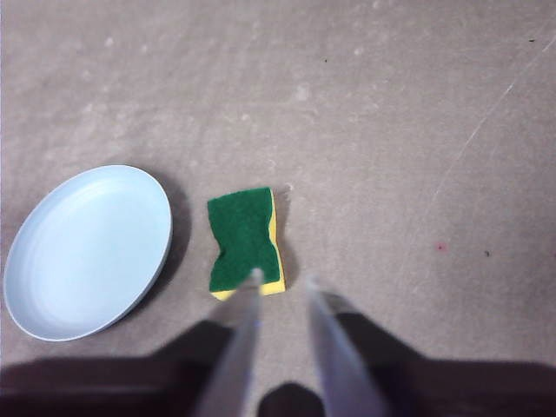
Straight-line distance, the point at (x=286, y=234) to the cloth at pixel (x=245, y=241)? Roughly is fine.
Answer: 0.05 m.
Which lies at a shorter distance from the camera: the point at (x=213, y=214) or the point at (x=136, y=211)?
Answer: The point at (x=213, y=214).
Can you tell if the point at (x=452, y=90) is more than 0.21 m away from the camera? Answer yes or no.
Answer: Yes.
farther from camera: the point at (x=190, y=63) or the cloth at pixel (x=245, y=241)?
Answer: The point at (x=190, y=63).
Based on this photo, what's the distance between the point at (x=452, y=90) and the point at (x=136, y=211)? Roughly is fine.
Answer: 0.37 m.
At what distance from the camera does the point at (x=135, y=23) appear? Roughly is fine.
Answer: 0.64 m.
